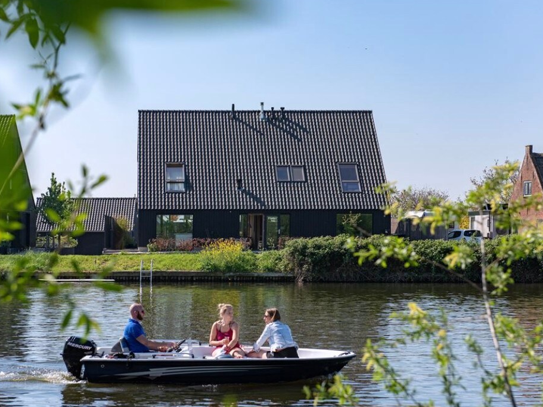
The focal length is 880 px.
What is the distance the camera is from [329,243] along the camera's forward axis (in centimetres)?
3424

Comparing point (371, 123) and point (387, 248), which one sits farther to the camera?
point (371, 123)

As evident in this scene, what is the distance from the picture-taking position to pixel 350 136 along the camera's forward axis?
43750mm

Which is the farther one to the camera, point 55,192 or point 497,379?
point 55,192

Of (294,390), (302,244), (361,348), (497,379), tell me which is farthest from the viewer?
(302,244)

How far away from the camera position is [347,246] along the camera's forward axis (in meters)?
6.11

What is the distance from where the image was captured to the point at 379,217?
41081mm

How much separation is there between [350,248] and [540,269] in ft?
102

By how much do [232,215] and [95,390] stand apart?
84.9 ft

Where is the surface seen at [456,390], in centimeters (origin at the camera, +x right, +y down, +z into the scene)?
(313, 316, 1493)

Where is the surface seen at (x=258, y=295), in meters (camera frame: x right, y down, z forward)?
(-0.43, 3.06, 29.09)

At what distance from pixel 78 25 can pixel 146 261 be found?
35061 mm

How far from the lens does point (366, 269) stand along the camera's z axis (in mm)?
35339

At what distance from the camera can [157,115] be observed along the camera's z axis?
144 feet

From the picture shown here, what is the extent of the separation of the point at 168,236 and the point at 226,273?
693cm

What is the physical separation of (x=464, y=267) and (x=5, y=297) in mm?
3763

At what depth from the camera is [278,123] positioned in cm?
4462

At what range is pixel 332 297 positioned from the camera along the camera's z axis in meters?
29.0

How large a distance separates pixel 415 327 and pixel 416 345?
1426 cm

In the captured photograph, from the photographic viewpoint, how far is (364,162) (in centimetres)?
4250

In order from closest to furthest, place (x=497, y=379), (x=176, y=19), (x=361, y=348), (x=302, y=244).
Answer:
(x=176, y=19), (x=497, y=379), (x=361, y=348), (x=302, y=244)

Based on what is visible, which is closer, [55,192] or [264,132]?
[55,192]

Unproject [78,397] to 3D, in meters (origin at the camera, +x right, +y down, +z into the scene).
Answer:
(-3.18, 3.20, 14.42)
